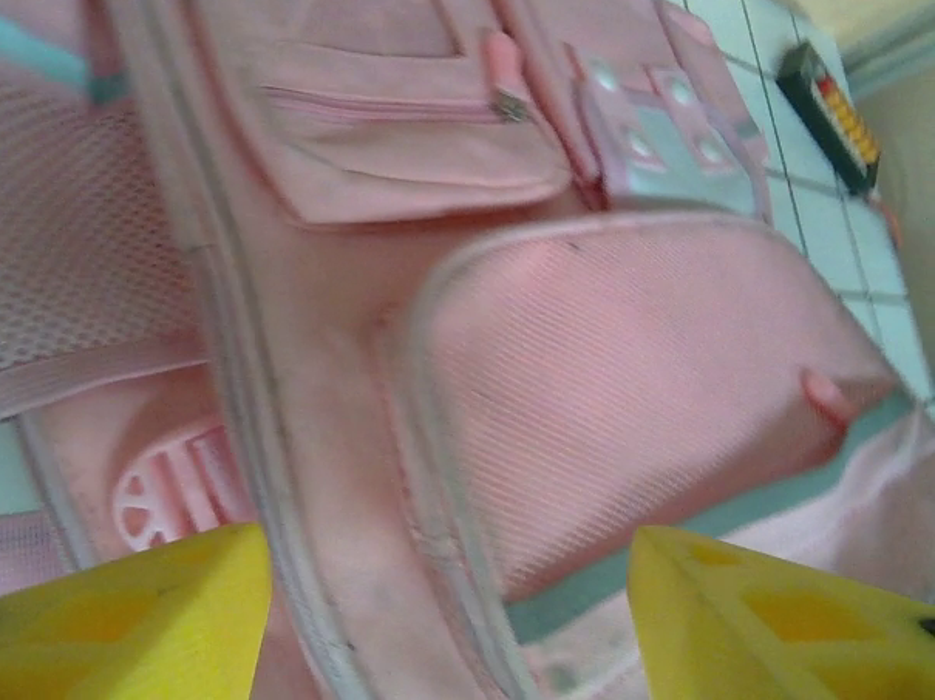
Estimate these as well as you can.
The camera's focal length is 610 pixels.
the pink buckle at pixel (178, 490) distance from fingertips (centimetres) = 9
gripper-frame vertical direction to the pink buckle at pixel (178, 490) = down
